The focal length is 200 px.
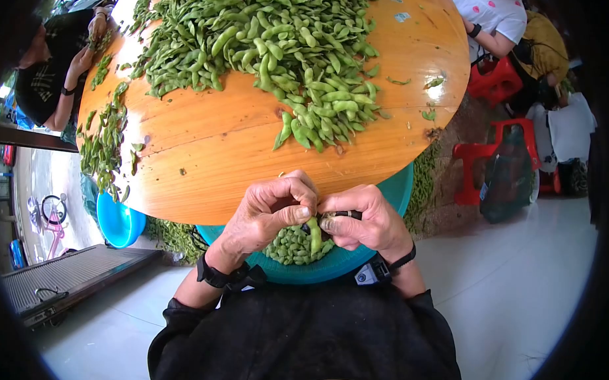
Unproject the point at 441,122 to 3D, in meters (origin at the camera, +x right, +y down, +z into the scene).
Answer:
(0.242, -0.114, 0.281)

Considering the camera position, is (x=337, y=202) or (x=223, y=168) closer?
(x=337, y=202)

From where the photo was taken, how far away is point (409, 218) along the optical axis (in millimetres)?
1089

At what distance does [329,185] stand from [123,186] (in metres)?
0.386

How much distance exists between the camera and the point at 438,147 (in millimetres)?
1073

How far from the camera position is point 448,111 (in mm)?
282

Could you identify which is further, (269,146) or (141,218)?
(141,218)

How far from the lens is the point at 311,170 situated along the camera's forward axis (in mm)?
284

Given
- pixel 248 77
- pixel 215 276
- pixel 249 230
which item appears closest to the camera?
pixel 249 230

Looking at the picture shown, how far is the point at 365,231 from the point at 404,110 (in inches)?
8.26

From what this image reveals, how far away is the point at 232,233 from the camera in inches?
8.51

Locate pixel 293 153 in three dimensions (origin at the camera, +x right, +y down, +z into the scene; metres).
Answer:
(-0.016, -0.051, 0.281)

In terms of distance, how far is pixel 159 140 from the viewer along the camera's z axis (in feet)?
0.889

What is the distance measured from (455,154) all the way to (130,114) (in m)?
1.578

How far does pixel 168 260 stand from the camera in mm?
1025

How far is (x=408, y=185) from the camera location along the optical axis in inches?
12.94

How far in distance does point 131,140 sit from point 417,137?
20.09 inches

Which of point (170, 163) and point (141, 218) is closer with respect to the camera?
point (170, 163)

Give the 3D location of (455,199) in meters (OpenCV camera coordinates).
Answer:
(1.047, 0.085, 1.113)

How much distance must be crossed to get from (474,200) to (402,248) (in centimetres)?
132.3

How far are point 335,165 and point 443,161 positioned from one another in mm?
1189

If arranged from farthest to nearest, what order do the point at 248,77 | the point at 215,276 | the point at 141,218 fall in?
1. the point at 141,218
2. the point at 248,77
3. the point at 215,276

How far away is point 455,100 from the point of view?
0.918ft
